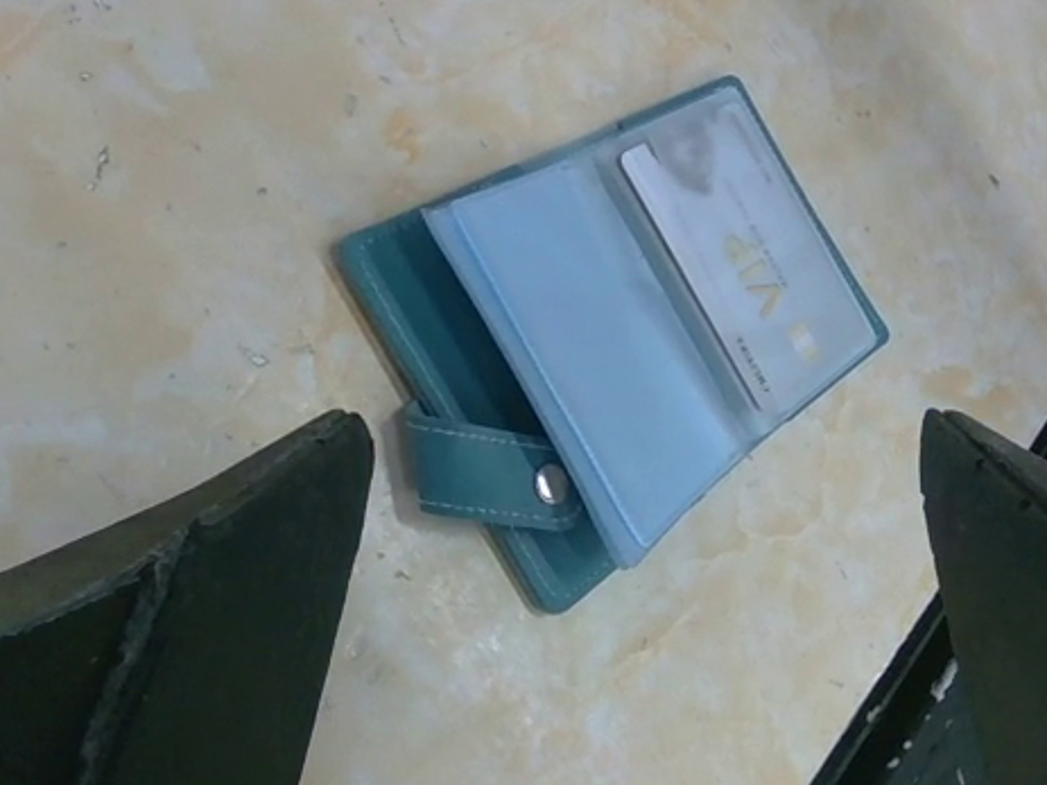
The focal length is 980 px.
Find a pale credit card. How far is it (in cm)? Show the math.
Pixel: (706, 175)
Endpoints: (678, 124), (824, 385)
Size in pixels = √((824 - 678)² + (385 - 124)²) = 299 px
Physical size ≈ 9.0 cm
Depth = focal length × physical size / size in pixels = 980 × 9.0 / 299 = 29.5 cm
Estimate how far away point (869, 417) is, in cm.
32.5
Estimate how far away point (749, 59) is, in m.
0.344
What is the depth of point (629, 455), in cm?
24.2
